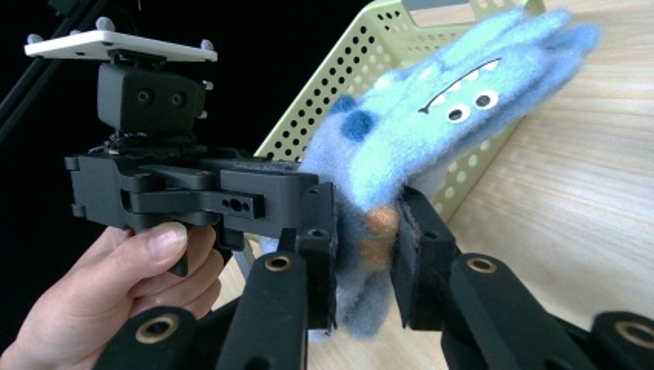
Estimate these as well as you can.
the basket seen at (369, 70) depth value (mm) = 404
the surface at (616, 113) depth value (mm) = 222
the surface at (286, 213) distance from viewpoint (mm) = 115
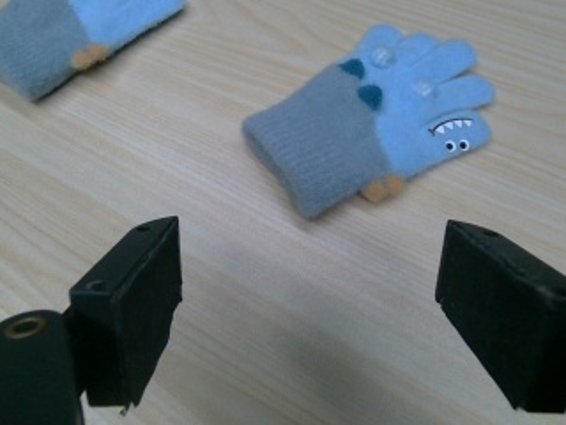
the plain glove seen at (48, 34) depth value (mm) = 193
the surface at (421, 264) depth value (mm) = 157
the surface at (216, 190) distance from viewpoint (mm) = 171
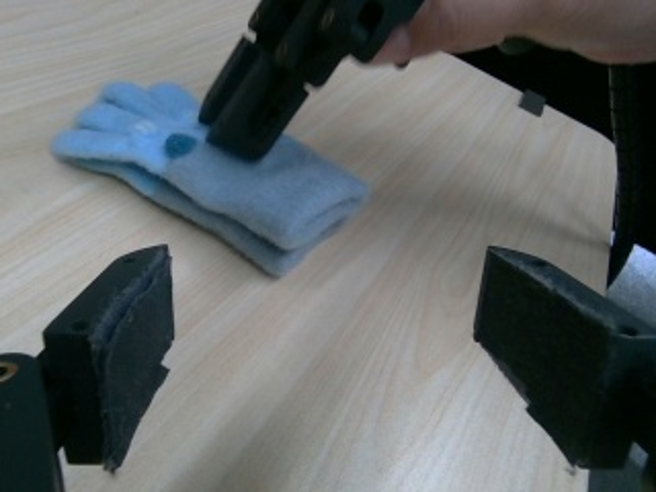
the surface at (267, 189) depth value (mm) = 177
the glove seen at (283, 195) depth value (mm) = 176
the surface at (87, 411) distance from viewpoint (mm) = 63
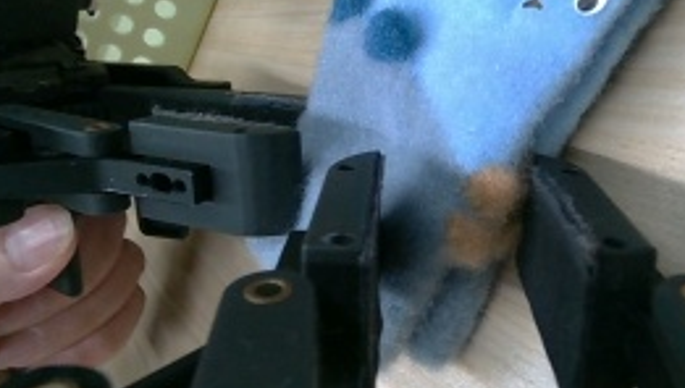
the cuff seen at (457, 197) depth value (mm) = 105
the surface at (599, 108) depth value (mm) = 104
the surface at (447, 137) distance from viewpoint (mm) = 110
